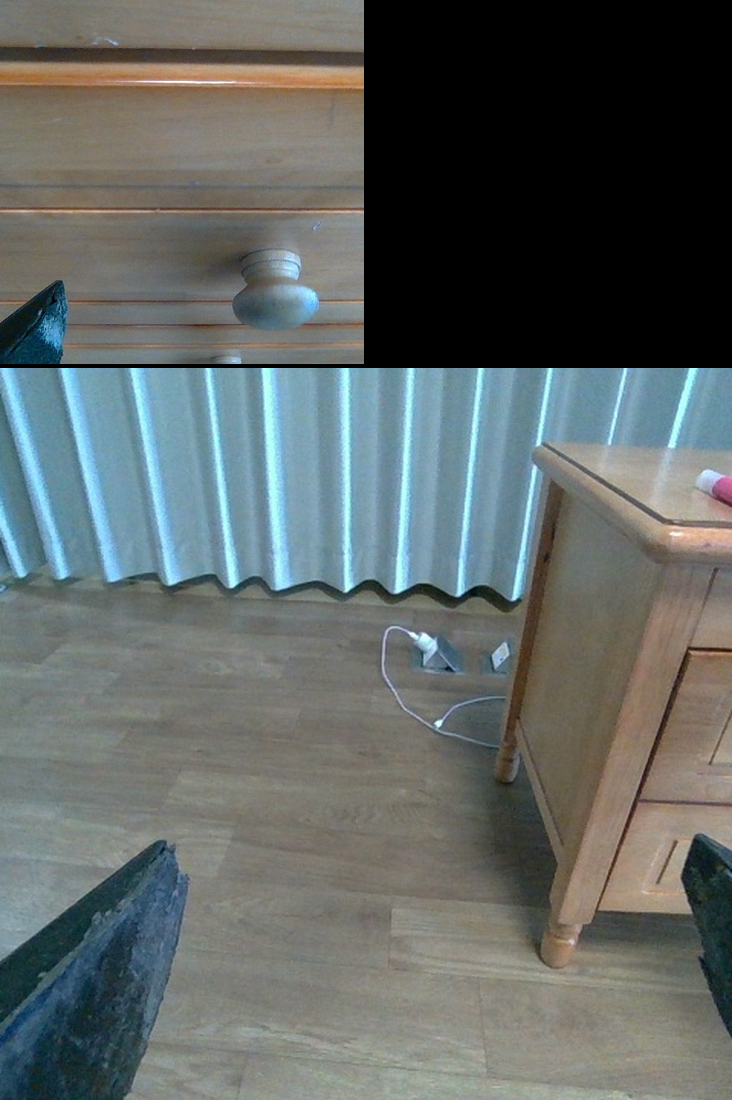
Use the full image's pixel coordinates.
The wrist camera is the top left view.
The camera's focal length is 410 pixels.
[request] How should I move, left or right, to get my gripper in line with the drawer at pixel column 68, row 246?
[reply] left
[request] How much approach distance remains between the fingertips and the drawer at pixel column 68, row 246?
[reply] approx. 0.7 in
